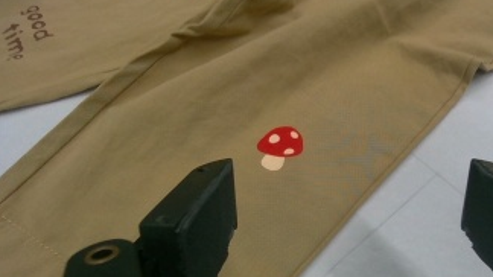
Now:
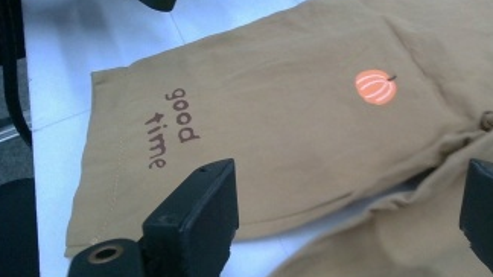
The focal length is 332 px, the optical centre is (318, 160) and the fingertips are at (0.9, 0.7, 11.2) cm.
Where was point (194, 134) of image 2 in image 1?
[47, 34]
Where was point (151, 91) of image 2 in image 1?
[7, 11]
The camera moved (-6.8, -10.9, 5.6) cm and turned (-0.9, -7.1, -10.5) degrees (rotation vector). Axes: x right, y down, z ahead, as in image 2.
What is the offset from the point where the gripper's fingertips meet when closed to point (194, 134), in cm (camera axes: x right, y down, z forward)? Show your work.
Same point in image 1: (47, 34)
Lens distortion: small
Corrected for the turn = (47, 34) rotated by (0.9, 7.1, 10.5) degrees = (133, -2)
Shift in y = -2 - 134 = -136 px
Pixels from centre = -2 - 160 = -162 px
Depth = (focal length * move down - pixels from centre * move ahead) / shift = (332 * (-10.9) - (-162) * 5.6) / (-136) = (-3618.8 - (-907.2)) / (-136) = -2711.6 / (-136) = 19.9 cm
Right of the camera = (x - centre x) * depth / focal length = (194 - 318) * 19.9 / 332 = -7.4 cm
Down from the camera = (y - centre y) * depth / focal length = (134 - 160) * 19.9 / 332 = -1.6 cm
From the fingertips = (right, down, depth) - fingertips = (-7.4, -1.6, 19.9) - (0.9, 0.7, 11.2) = (-8.3, -2.3, 8.7) cm
Between the fingers? no
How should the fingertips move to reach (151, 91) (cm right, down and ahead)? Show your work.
Same point in image 1: (7, 11)
Lens distortion: small
Corrected for the turn = (7, 11) rotated by (0.9, 7.1, 10.5) degrees = (103, -27)
Shift in y = -27 - 91 = -118 px
Pixels from centre = -27 - 160 = -187 px
Depth = (focal length * move down - pixels from centre * move ahead) / shift = (332 * (-10.9) - (-187) * 5.6) / (-118) = (-3618.8 - (-1047.2)) / (-118) = -2571.6 / (-118) = 21.8 cm
Right of the camera ≈ -11.1 cm
Down from the camera ≈ -4.6 cm
From the fingertips = (right, down, depth) - fingertips = (-11.1, -4.6, 21.8) - (0.9, 0.7, 11.2) = (-12.0, -5.3, 10.6) cm
Between the fingers? no
